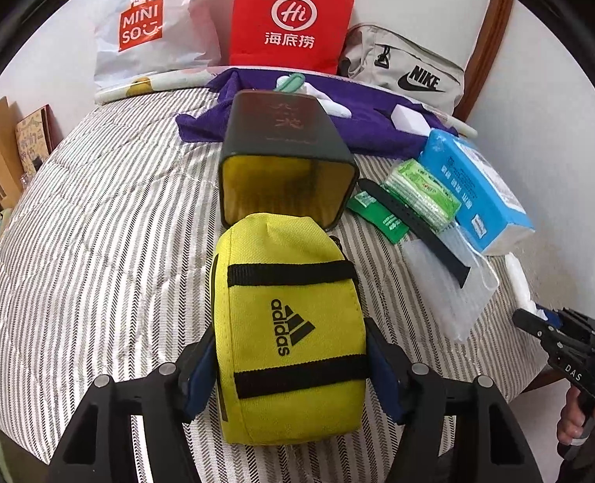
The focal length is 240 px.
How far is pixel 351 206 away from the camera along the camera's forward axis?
7.70 inches

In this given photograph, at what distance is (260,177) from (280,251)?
0.05 metres

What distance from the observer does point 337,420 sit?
7.8 cm

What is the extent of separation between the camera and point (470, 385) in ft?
0.20

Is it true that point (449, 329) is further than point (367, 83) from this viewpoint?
No

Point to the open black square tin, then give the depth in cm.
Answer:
(285,172), 12.7 cm

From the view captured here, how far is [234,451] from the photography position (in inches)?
3.18

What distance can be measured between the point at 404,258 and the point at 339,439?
13.7 centimetres

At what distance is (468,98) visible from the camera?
1.771 feet

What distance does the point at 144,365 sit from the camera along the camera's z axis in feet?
0.32

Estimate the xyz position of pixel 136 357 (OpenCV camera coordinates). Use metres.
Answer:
(-0.088, 0.062, 0.098)

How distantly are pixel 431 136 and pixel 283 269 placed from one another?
0.867 feet

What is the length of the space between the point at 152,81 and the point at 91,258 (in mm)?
346

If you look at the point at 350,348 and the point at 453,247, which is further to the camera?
the point at 453,247

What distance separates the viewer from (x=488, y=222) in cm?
17.8

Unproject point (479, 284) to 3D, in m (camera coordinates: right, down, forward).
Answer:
(0.173, 0.037, 0.177)

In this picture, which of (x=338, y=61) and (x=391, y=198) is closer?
(x=391, y=198)

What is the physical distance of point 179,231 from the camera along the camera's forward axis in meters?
0.15
